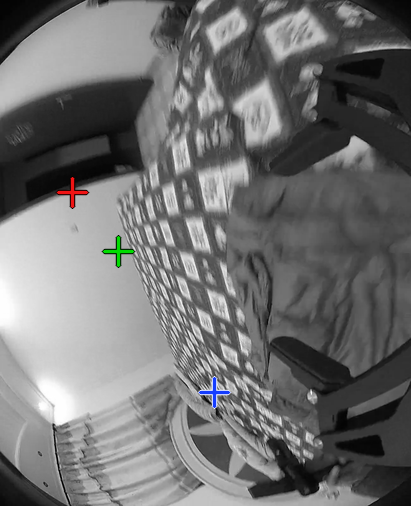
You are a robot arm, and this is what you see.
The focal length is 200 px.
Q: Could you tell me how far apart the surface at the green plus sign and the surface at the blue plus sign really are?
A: 184 cm
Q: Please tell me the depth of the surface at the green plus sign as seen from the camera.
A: 210 cm
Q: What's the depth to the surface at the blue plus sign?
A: 96 cm
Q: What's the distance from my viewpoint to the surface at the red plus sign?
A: 170 cm
